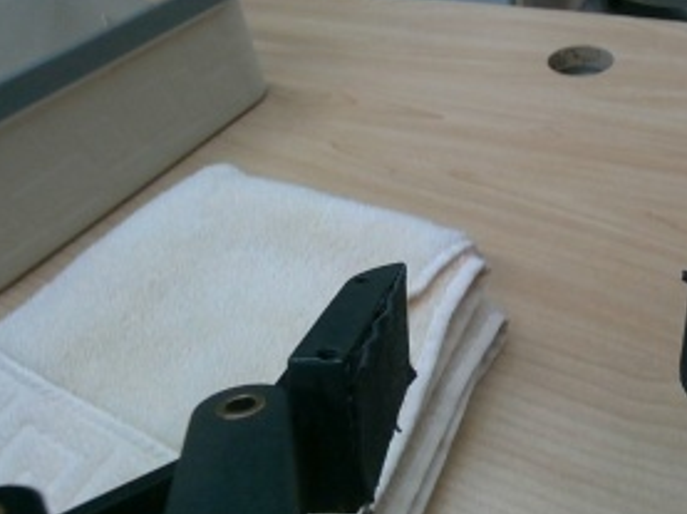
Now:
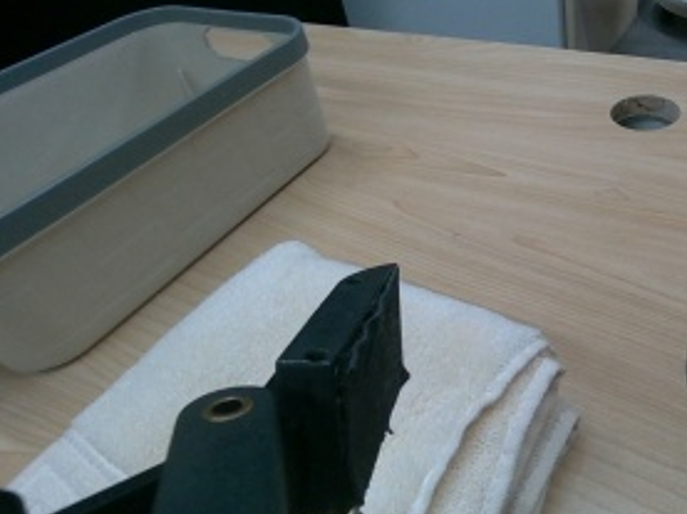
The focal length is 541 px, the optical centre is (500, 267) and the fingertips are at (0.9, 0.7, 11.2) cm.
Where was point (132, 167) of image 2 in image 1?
[46, 93]
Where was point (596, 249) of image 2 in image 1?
[529, 180]
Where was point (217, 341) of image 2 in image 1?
[138, 251]
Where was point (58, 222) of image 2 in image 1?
out of view
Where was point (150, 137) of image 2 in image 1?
[64, 63]
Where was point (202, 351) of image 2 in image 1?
[122, 260]
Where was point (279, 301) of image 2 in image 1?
[205, 213]
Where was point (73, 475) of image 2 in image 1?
out of view
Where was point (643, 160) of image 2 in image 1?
[577, 102]
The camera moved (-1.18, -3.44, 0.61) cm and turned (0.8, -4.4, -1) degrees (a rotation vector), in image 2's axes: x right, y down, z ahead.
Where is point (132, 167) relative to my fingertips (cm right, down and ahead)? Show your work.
In image 1: (46, 93)
Lens distortion: small
With the camera's turn undone = (46, 93) rotated by (-0.8, 4.4, 1) degrees = (117, 104)
Parallax in y = 104 - 167 = -63 px
Pixels from centre = 104 - 267 = -163 px
Depth = (focal length * move down - pixels from centre * move ahead) / parallax = (541 * (-3.44) - (-163) * 0.61) / (-63) = (-1861.04 - (-99.43)) / (-63) = -1761.61 / (-63) = 28.0 cm
Right of the camera = (x - centre x) * depth / focal length = (132 - 500) * 28.0 / 541 = -19.0 cm
Down from the camera = (y - centre y) * depth / focal length = (167 - 267) * 28.0 / 541 = -5.2 cm
Offset = (right, down, depth) - fingertips = (-19.0, -5.2, 28.0) - (0.9, 0.7, 11.2) = (-19.9, -5.9, 16.8) cm
Is that point where the fingertips would close? no
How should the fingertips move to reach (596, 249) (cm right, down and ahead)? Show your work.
In image 1: (529, 180)
Lens distortion: small
With the camera's turn undone = (529, 180) rotated by (-0.8, 4.4, 1) degrees = (572, 188)
Parallax in y = 188 - 249 = -61 px
Pixels from centre = 188 - 267 = -79 px
Depth = (focal length * move down - pixels from centre * move ahead) / parallax = (541 * (-3.44) - (-79) * 0.61) / (-61) = (-1861.04 - (-48.19)) / (-61) = -1812.85 / (-61) = 29.7 cm
Right of the camera = (x - centre x) * depth / focal length = (596 - 500) * 29.7 / 541 = 5.3 cm
Down from the camera = (y - centre y) * depth / focal length = (249 - 267) * 29.7 / 541 = -1.0 cm
Offset = (right, down, depth) - fingertips = (5.3, -1.0, 29.7) - (0.9, 0.7, 11.2) = (4.4, -1.7, 18.5) cm
Is that point where the fingertips would close? no
